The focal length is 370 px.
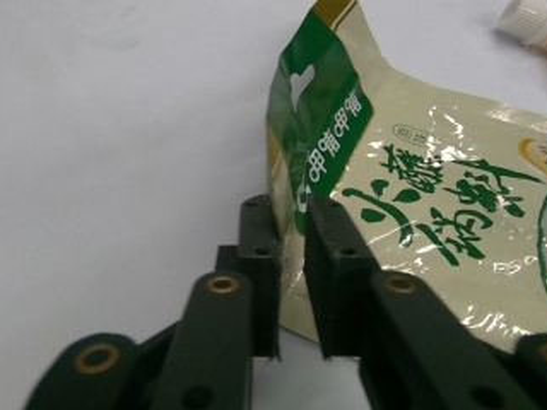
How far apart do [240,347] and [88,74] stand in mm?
146

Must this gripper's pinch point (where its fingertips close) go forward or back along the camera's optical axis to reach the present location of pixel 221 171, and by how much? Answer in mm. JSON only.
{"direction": "forward", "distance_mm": 24}

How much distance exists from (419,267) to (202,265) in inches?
2.85

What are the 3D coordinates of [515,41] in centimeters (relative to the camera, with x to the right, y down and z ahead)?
(12.3, -8.4, 19.6)

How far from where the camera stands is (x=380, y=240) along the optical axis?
0.13 metres

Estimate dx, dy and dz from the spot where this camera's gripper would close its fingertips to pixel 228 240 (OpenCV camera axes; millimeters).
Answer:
(-19, 5, 11)

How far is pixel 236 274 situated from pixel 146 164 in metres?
0.08

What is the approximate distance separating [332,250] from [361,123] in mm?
89

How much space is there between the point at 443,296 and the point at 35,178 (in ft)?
0.48

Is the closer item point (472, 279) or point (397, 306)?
point (397, 306)

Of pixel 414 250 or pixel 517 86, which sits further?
pixel 517 86

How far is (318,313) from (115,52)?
0.479ft

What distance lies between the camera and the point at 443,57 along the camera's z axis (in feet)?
0.60

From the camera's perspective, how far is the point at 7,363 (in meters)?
0.10

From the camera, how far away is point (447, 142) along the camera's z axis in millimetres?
156

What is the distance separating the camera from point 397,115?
161 millimetres

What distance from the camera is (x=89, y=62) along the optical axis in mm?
156

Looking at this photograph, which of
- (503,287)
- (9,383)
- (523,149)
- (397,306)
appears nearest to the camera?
(397,306)

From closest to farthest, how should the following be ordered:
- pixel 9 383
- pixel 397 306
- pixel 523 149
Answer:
pixel 397 306 < pixel 9 383 < pixel 523 149

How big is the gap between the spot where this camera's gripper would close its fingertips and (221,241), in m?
0.02

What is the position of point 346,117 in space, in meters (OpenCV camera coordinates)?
(0.026, -0.032, 0.135)

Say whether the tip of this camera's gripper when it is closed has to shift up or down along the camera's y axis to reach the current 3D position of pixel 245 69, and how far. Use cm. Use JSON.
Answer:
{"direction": "up", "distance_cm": 6.7}

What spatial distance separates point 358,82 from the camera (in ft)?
0.47

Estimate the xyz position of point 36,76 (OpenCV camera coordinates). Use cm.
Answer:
(-10.0, -5.4, 14.8)

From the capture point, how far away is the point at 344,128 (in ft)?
0.44

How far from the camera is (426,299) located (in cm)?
6.6
